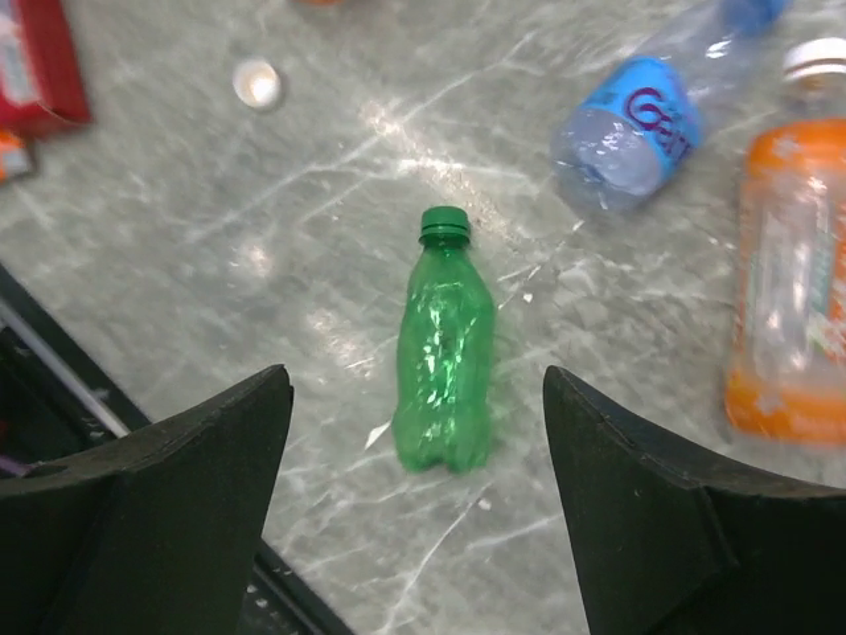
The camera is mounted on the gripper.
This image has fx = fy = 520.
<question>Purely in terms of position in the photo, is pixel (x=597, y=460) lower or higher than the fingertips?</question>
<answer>Pixel (x=597, y=460) is lower in the photo.</answer>
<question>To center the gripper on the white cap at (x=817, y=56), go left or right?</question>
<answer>Hmm, right.</answer>
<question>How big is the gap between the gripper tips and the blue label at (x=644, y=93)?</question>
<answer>Close to 20.8 cm.</answer>
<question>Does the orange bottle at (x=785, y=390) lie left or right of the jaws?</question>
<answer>Right.</answer>
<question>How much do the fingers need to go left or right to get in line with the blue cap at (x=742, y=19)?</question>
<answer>18.5 cm to the right, roughly.</answer>
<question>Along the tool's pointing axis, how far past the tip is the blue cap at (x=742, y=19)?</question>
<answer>Around 24.6 cm forward.</answer>
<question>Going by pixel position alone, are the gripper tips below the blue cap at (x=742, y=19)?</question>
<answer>Yes.</answer>
